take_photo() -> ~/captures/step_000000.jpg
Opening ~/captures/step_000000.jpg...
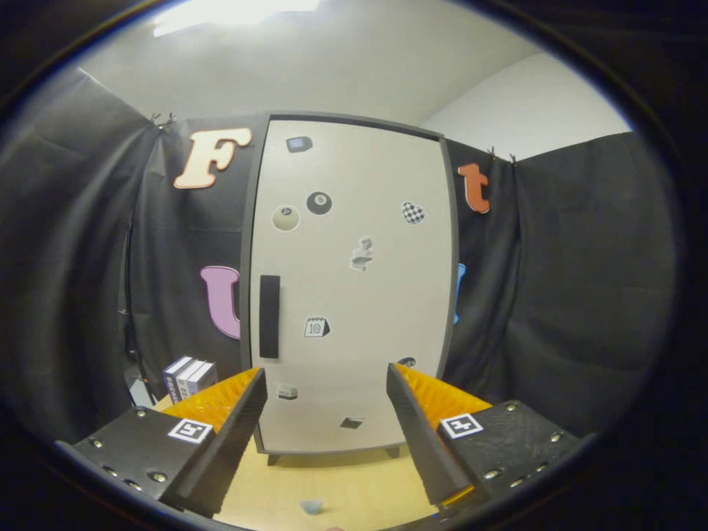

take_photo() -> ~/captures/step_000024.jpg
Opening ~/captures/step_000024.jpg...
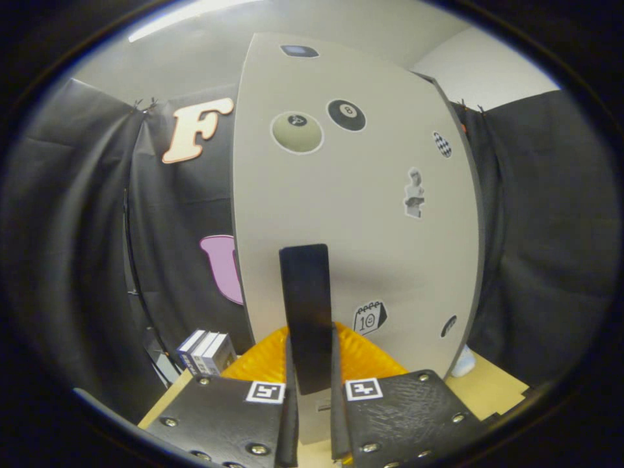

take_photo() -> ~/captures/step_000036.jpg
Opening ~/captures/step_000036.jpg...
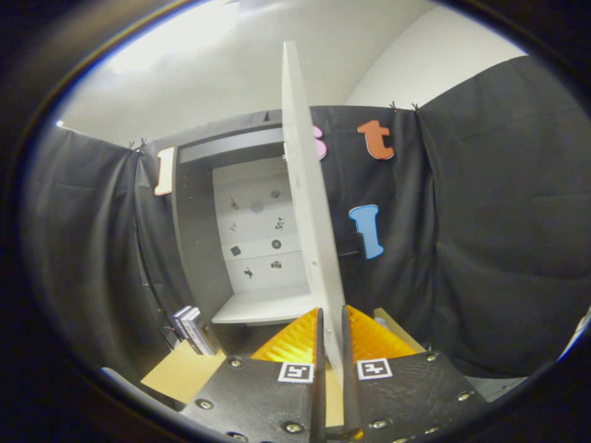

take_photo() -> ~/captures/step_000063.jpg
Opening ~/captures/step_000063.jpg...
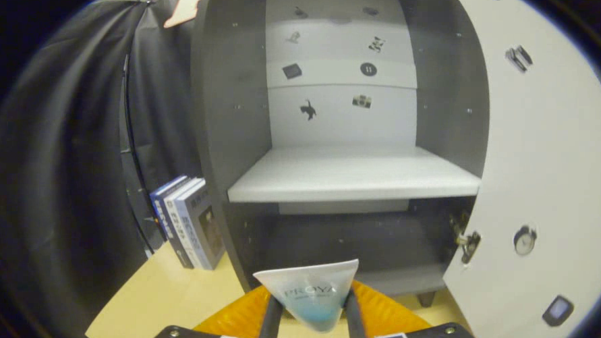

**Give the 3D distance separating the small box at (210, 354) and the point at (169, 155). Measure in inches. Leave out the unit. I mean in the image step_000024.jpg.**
29.6

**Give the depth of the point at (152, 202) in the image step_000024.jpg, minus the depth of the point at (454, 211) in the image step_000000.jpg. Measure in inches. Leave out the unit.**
8.4

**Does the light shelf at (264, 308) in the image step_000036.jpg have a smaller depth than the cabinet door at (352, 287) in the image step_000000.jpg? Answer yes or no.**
No

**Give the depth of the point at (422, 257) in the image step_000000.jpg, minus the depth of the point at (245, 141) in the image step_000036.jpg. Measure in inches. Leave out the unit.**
-4.8

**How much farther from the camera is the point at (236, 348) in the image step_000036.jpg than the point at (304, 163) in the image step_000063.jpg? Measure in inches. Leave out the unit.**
8.3

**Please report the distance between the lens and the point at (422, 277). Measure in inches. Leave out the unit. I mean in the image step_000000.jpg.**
15.1

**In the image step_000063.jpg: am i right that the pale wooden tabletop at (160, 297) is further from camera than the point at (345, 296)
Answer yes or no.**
Yes

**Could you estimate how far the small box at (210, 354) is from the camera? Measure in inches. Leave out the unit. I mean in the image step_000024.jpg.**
15.7

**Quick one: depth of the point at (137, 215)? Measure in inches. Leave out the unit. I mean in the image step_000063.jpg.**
25.5

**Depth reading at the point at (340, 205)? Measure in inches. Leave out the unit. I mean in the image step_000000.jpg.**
14.2

